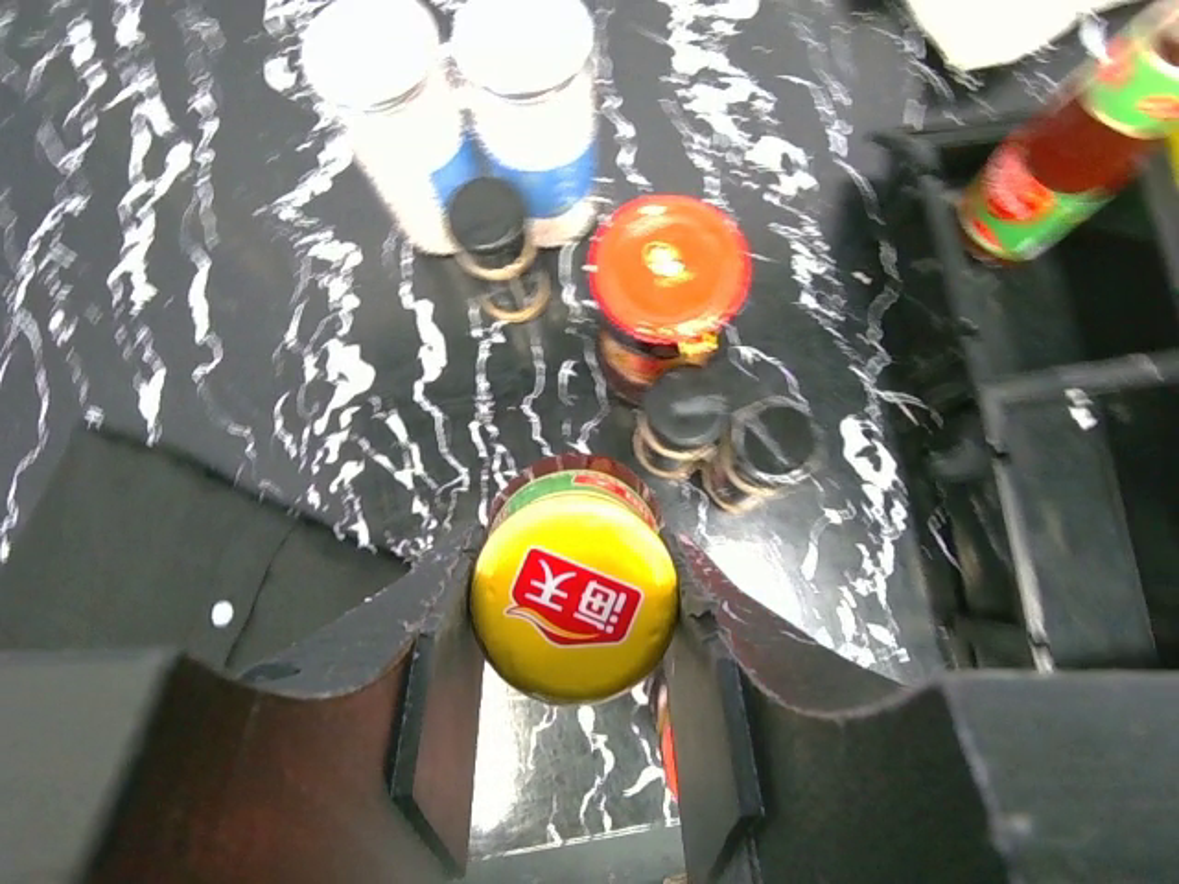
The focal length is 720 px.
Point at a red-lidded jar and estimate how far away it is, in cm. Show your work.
Location: (669, 256)
Edge pixels: (660, 196), (682, 364)
Apparent size = √((682 - 660)² + (364 - 196)²) = 169 px
Real size ≈ 7.5 cm
Distance = focal length · real size / apparent size = 720 · 7.5 / 169 = 32.0 cm
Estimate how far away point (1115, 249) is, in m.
0.39
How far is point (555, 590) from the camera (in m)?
0.11
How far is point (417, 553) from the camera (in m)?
0.42
